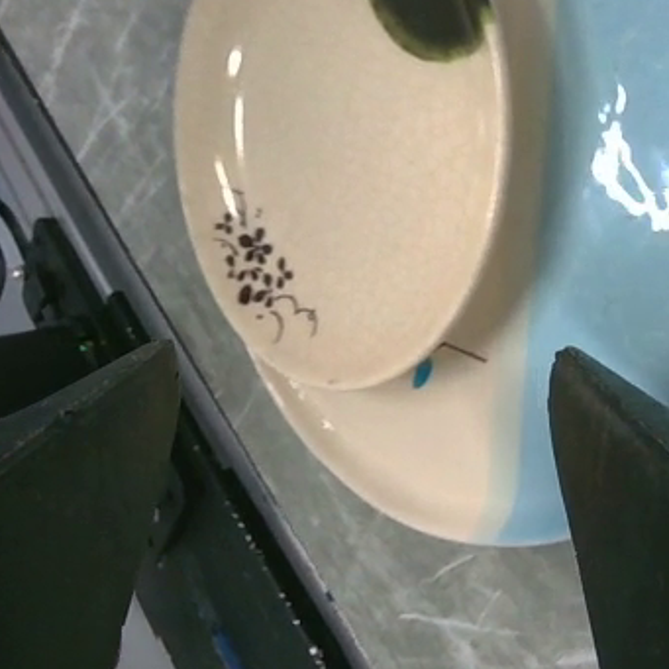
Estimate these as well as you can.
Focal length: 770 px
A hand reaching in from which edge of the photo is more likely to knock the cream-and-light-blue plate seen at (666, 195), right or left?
right
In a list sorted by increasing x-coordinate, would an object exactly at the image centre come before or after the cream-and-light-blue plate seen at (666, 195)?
before
